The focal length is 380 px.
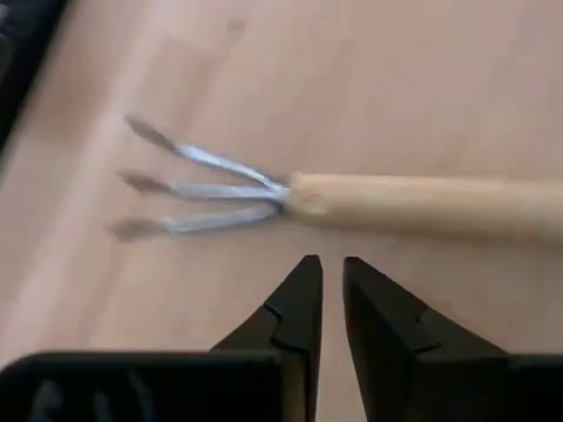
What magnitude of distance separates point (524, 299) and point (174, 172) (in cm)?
13.4

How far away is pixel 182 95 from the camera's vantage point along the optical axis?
0.16 metres

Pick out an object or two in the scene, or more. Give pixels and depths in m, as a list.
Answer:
- wooden-handled mini rake (397, 202): 0.122 m

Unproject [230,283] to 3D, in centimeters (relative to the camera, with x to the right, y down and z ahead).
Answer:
(-1.9, 2.7, 14.6)

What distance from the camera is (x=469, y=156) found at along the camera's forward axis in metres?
0.12

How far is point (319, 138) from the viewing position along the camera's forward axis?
137mm

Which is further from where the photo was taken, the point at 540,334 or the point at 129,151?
the point at 129,151

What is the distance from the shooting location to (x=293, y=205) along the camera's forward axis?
0.14m

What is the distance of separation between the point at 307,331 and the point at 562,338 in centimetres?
9.1

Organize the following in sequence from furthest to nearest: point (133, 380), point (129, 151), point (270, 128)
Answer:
point (129, 151) → point (270, 128) → point (133, 380)

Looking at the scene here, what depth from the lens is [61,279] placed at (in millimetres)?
176

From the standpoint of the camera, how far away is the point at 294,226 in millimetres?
139

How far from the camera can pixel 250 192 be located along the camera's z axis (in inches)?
5.73

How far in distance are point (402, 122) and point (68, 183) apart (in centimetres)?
14.9

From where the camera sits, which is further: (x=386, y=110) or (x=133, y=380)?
(x=386, y=110)

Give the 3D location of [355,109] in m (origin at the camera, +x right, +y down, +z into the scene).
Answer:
(0.026, -0.036, 0.133)

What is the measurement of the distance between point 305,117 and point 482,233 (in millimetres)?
72

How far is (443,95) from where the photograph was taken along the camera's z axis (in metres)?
0.12
